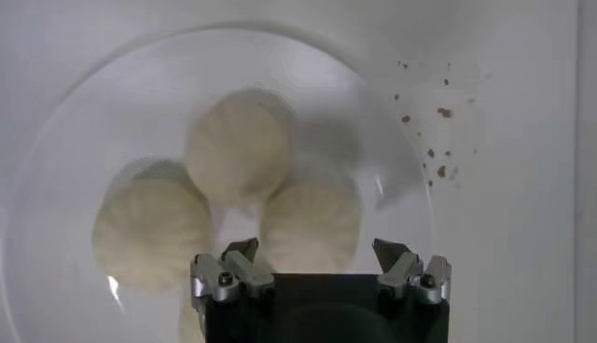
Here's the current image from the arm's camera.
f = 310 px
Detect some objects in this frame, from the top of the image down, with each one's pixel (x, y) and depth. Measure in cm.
1. white round plate: [142, 105]; 22.7 cm
2. white steamed bun: [238, 154]; 21.9 cm
3. white steamed bun: [146, 236]; 19.6 cm

